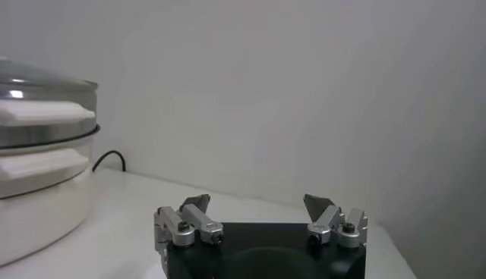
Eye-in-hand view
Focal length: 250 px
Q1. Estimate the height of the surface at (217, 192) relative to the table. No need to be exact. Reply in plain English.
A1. The surface at (217, 192) is 0 cm above the table.

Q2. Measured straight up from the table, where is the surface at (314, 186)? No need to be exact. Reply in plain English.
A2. Relative to the table, the height of the surface at (314, 186) is 6 cm.

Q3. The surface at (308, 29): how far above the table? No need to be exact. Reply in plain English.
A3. Relative to the table, the height of the surface at (308, 29) is 37 cm.

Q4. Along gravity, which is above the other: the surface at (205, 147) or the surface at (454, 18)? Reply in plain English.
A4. Of the surface at (205, 147) and the surface at (454, 18), the surface at (454, 18) is higher.

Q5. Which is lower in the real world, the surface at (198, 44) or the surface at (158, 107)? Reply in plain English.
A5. The one that's lower is the surface at (158, 107).

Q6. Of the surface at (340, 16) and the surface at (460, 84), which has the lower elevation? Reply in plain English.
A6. The one that's lower is the surface at (460, 84).

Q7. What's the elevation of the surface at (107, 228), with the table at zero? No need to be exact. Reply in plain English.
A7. The surface at (107, 228) is 0 cm above the table.

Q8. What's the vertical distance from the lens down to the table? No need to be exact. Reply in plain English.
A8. The camera is 25 cm above the table.

